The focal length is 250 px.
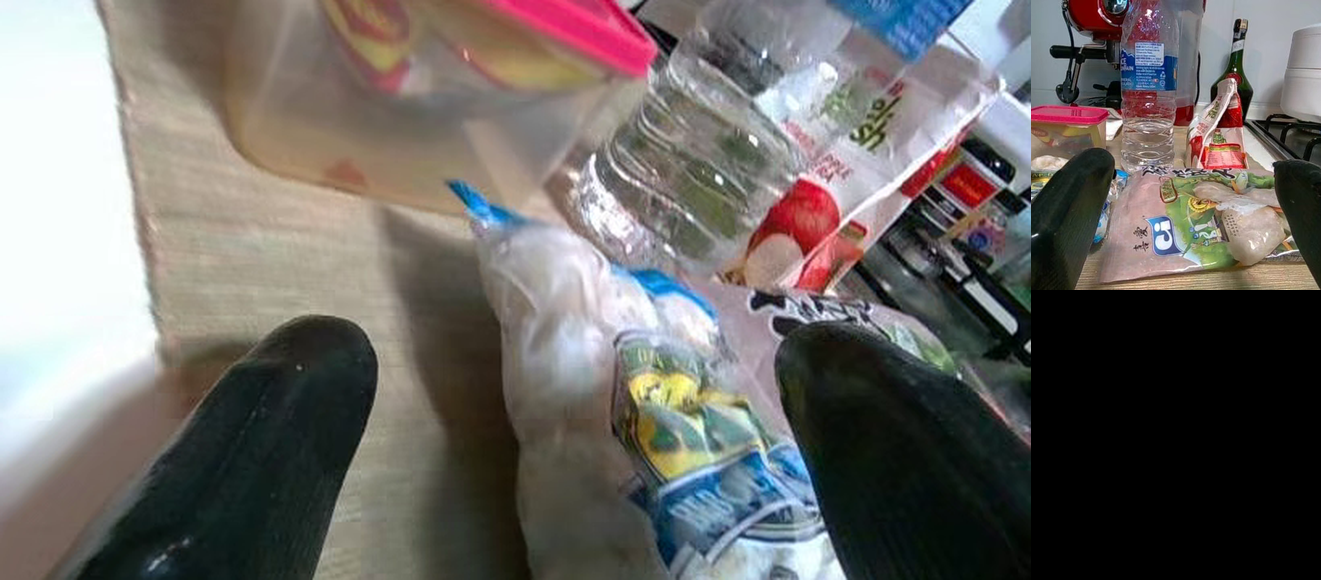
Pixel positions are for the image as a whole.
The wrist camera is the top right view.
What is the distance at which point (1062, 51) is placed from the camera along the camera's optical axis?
511 millimetres

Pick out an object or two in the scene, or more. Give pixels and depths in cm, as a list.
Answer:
- green frozen-food bag (1204, 223): 15.9 cm

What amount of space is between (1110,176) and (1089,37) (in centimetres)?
58.6

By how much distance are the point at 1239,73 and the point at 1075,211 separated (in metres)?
0.540

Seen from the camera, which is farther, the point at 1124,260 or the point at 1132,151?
the point at 1132,151

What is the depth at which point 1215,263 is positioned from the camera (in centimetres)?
13.8

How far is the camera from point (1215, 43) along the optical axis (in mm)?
591

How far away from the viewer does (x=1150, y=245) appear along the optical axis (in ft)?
0.499

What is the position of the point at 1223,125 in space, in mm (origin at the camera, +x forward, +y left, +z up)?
(274, -53, 22)

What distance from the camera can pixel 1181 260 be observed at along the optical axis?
0.142 metres

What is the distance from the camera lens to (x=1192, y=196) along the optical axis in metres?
0.184

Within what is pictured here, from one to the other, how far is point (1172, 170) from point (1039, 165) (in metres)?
0.125

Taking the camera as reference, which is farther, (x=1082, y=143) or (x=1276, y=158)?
(x=1276, y=158)

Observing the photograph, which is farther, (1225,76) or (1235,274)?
(1225,76)

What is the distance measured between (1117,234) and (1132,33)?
0.186 metres

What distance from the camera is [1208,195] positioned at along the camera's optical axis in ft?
0.610

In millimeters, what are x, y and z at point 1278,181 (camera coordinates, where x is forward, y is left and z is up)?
(97, -41, -14)

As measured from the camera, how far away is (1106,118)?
30.4cm
